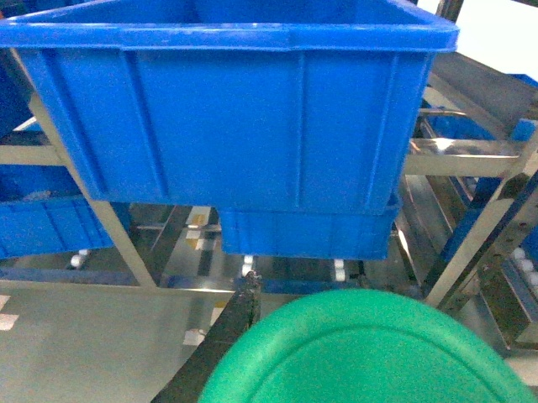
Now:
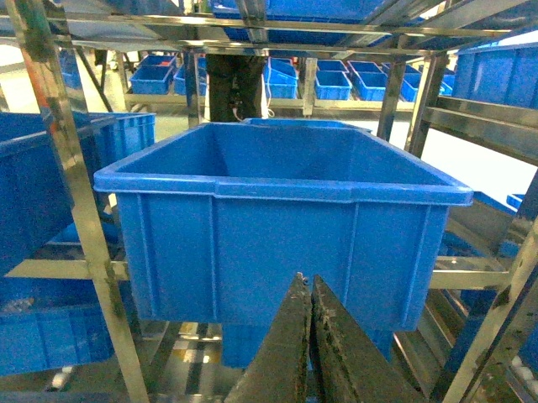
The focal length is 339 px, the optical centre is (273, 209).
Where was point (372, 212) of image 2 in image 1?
[323, 65]
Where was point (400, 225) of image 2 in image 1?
[360, 82]
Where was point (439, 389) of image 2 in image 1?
[432, 276]
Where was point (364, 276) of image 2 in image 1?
[320, 149]
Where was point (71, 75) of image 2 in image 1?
out of view
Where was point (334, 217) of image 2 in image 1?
[275, 73]
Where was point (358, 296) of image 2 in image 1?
[315, 173]
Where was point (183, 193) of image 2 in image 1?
[89, 46]
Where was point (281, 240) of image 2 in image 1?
[217, 105]
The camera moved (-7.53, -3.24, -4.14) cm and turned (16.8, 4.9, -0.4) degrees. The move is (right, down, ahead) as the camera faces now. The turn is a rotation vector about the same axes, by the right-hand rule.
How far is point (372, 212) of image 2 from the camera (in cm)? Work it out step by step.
In image 1: (323, 65)
Lens distortion: small
Without the rotation = (323, 65) rotated by (-16.8, -4.9, 0.4) degrees = (291, 173)
Disparity in x = 291 - 372 = -81 px
Pixels from centre = 291 - 273 = 18 px
Depth = (focal length * move right - pixels from centre * move ahead) / disparity = (339 * (-7.53) - 18 * (-4.14)) / (-81) = (-2552.67 - (-74.52)) / (-81) = -2478.15 / (-81) = 30.6 cm
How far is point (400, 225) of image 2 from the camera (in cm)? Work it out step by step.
In image 1: (360, 82)
Lens distortion: small
Without the rotation = (360, 82) rotated by (-16.8, -4.9, 0.4) degrees = (326, 189)
Disparity in x = 326 - 400 = -74 px
Pixels from centre = 326 - 273 = 53 px
Depth = (focal length * move right - pixels from centre * move ahead) / disparity = (339 * (-7.53) - 53 * (-4.14)) / (-74) = (-2552.67 - (-219.42)) / (-74) = -2333.25 / (-74) = 31.5 cm
